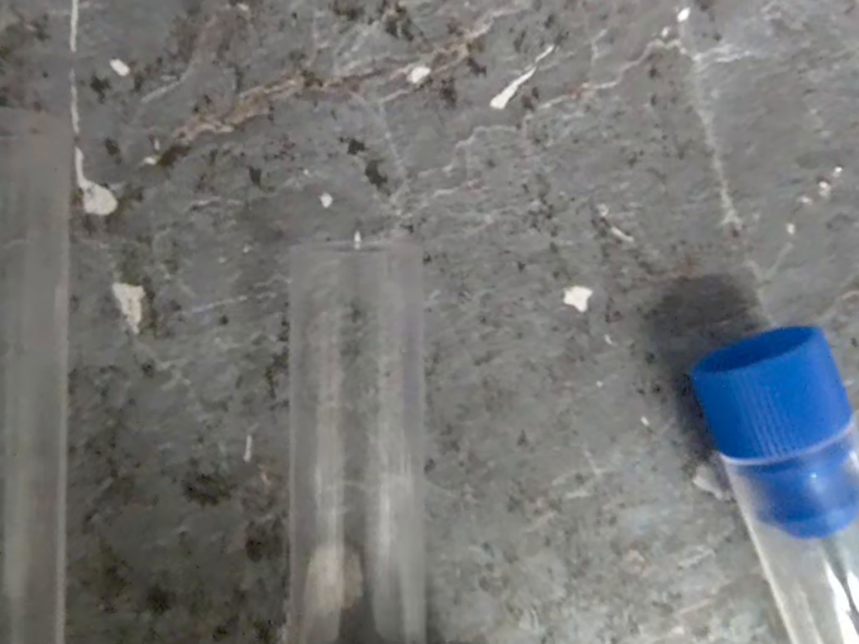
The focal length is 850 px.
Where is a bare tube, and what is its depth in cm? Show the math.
Position in the image: (356, 610)
Opposite edges: (288, 634), (424, 633)
Apparent size = √((424 - 288)² + (634 - 633)²) = 136 px
Actual size ≈ 1.6 cm
Depth = focal length · actual size / apparent size = 850 · 1.6 / 136 = 10.0 cm
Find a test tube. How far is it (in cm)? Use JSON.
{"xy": [769, 384], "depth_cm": 9.6}
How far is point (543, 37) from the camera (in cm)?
11.1
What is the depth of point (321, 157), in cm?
10.6
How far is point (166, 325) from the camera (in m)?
0.102
